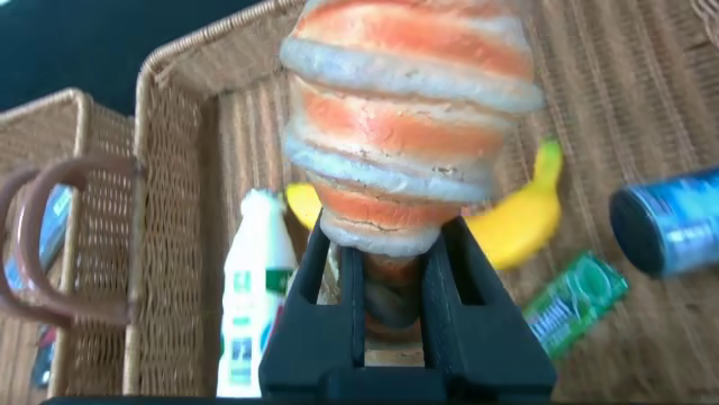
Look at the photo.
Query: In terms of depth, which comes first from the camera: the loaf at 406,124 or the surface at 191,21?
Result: the loaf at 406,124
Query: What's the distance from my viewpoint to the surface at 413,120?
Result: 69 mm
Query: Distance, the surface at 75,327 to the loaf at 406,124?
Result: 321 mm
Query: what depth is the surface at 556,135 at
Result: 241 mm
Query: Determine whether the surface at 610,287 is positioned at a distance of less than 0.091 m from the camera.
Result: no
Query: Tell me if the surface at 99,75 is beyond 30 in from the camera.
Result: no
